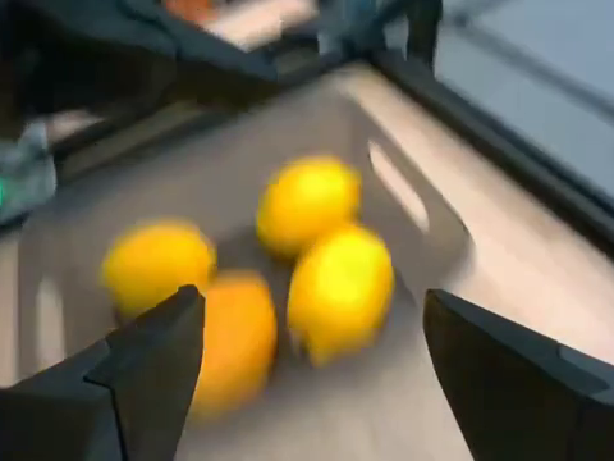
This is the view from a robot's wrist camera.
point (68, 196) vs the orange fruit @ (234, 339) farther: point (68, 196)
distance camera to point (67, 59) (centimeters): 10
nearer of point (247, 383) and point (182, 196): point (247, 383)
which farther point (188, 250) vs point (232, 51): point (188, 250)
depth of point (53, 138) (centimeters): 34
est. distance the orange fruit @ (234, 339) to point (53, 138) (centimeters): 27
